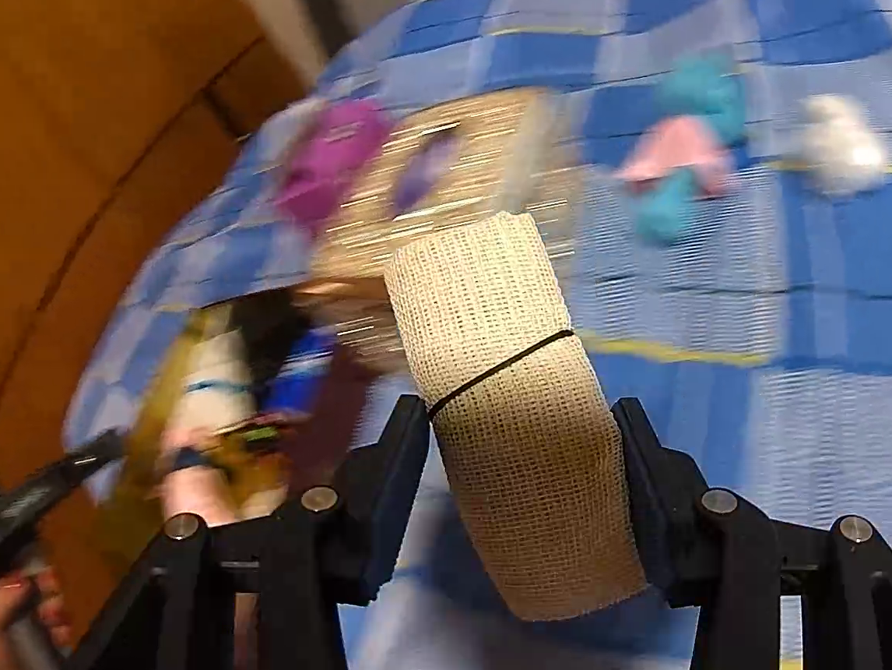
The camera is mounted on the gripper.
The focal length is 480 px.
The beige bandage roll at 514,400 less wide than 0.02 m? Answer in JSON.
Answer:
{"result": false}
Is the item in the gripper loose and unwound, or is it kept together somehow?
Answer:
It is rolled up and held together by a thin dark band.
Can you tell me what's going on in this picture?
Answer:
A black gripper is holding a cream-coloured roll of woven fabric above a blue and white checked cloth, with various blurry items scattered around.
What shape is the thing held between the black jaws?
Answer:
A long cylinder
